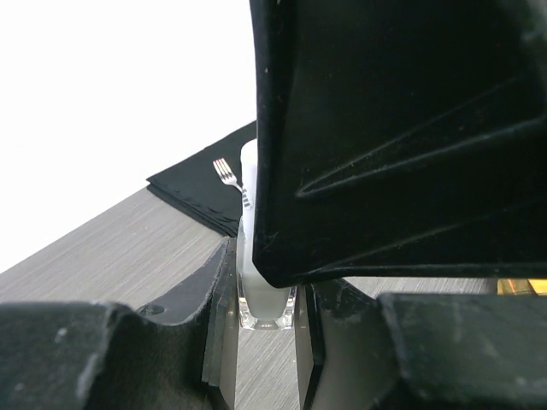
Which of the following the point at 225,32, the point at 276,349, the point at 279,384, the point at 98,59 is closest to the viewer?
the point at 279,384

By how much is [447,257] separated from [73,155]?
650 mm

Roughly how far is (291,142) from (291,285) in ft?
0.139

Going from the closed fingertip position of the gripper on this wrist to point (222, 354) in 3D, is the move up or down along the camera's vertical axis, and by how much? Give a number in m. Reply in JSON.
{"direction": "down", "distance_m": 0.019}

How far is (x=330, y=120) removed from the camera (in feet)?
0.200

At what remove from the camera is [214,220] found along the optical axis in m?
0.548

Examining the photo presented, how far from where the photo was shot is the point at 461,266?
60mm

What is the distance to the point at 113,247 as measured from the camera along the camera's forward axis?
535 mm

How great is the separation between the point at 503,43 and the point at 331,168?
0.106 feet

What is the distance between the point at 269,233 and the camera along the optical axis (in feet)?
0.267

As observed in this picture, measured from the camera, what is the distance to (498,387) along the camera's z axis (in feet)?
0.094

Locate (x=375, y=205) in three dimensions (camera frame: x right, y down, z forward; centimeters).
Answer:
(2.0, 0.0, 6.6)

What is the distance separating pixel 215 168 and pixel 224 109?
0.728 feet

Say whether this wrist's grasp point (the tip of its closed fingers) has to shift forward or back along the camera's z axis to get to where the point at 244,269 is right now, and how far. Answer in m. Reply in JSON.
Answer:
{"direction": "back", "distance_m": 0.042}

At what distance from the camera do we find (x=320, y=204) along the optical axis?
0.233 feet

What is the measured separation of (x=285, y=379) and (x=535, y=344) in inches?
14.27

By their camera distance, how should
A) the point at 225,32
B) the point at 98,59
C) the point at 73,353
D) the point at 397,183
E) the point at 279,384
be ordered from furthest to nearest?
the point at 225,32, the point at 98,59, the point at 279,384, the point at 397,183, the point at 73,353

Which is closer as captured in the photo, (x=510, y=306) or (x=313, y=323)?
(x=510, y=306)

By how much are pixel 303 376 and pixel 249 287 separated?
3.1 centimetres

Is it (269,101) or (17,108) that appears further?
(17,108)

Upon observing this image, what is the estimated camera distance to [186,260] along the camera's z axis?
500 millimetres

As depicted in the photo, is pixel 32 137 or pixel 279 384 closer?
pixel 279 384

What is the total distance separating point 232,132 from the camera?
2.589 ft

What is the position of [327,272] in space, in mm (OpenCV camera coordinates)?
(13, 16, 81)

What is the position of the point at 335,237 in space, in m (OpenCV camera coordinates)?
(0.014, 0.007, 0.074)

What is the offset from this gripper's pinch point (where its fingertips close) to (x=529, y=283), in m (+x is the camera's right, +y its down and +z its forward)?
(0.280, 0.065, 0.211)

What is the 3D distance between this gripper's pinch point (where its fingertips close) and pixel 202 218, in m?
0.427
